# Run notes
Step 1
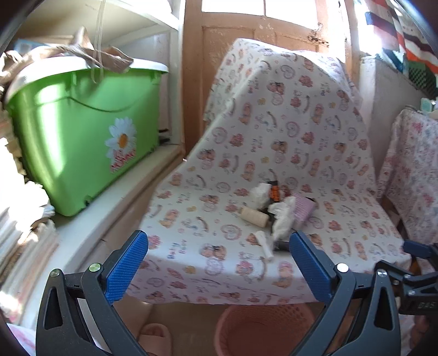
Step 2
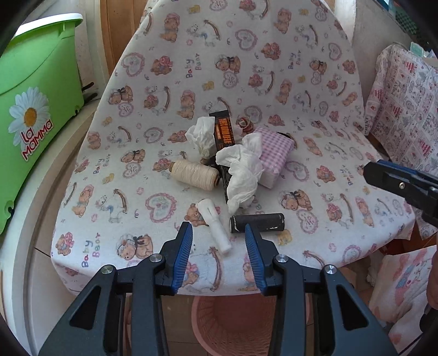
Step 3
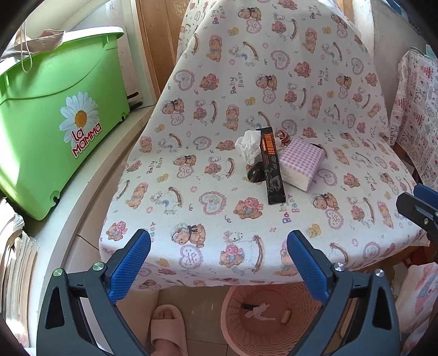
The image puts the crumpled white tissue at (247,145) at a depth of 0.21 metres.
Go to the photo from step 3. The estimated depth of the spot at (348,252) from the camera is 0.13 metres.
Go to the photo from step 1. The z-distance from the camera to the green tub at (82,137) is 0.21 metres.
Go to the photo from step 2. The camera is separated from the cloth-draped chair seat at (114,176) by 0.19 metres.
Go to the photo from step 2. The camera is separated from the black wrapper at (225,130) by 0.17 metres.
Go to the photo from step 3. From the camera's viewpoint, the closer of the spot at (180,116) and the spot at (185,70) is the spot at (185,70).
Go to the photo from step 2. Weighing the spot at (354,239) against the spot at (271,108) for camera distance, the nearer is the spot at (354,239).
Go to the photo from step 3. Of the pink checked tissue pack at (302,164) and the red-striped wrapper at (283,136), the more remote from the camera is the red-striped wrapper.
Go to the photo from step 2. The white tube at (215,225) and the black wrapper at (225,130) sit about 0.10 metres from each other.
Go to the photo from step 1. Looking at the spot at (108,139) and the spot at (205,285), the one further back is the spot at (108,139).
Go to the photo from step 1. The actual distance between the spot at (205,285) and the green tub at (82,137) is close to 0.33 metres.
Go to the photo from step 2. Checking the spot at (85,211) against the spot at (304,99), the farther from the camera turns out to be the spot at (304,99).
